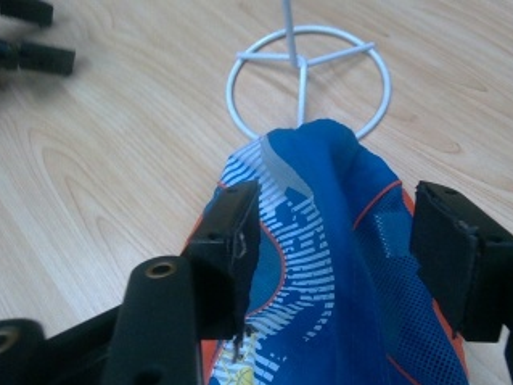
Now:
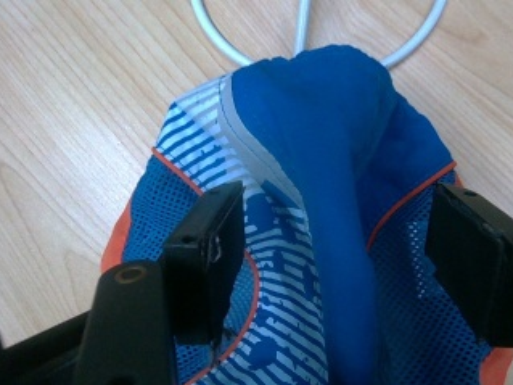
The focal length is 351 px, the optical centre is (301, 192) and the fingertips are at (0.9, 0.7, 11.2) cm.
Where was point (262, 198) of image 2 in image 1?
[286, 204]
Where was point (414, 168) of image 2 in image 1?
[376, 184]
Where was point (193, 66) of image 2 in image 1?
[230, 147]
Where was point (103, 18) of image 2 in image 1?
[171, 124]
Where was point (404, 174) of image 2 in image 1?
[370, 188]
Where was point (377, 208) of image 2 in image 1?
[358, 206]
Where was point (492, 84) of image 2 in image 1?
[426, 144]
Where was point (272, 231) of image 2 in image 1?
[292, 225]
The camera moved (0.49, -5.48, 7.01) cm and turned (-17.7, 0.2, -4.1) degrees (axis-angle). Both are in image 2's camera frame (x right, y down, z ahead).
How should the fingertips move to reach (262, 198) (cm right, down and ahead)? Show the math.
In image 1: (286, 204)
Lens distortion: small
With the camera's turn undone = (286, 204) rotated by (17.7, -0.2, 4.1) degrees = (287, 92)
Shift in y = 92 - 198 = -106 px
Pixels from centre = 92 - 192 = -100 px
Depth = (focal length · move down - pixels from centre · move ahead) / shift = (351 · (-5.48) - (-100) · 7.01) / (-106) = (-1923.48 - (-701)) / (-106) = -1222.48 / (-106) = 11.5 cm
Right of the camera = (x - centre x) · depth / focal length = (262 - 301) · 11.5 / 351 = -1.3 cm
Down from the camera = (y - centre y) · depth / focal length = (198 - 192) · 11.5 / 351 = 0.2 cm
From the fingertips = (right, down, depth) - fingertips = (-1.3, 0.2, 11.5) - (0.9, 0.7, 11.2) = (-2.2, -0.5, 0.3) cm
Between the fingers? maybe
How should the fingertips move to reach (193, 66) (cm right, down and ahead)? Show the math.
In image 1: (230, 147)
Lens distortion: small
With the camera's turn undone = (230, 147) rotated by (17.7, -0.2, 4.1) degrees = (230, 23)
Shift in y = 23 - 66 = -43 px
Pixels from centre = 23 - 192 = -169 px
Depth = (focal length · move down - pixels from centre · move ahead) / shift = (351 · (-5.48) - (-169) · 7.01) / (-43) = (-1923.48 - (-1184.69)) / (-43) = -738.79 / (-43) = 17.2 cm
Right of the camera = (x - centre x) · depth / focal length = (193 - 301) · 17.2 / 351 = -5.3 cm
Down from the camera = (y - centre y) · depth / focal length = (66 - 192) · 17.2 / 351 = -6.2 cm
From the fingertips = (right, down, depth) - fingertips = (-5.3, -6.2, 17.2) - (0.9, 0.7, 11.2) = (-6.2, -6.9, 6.0) cm
Between the fingers? no
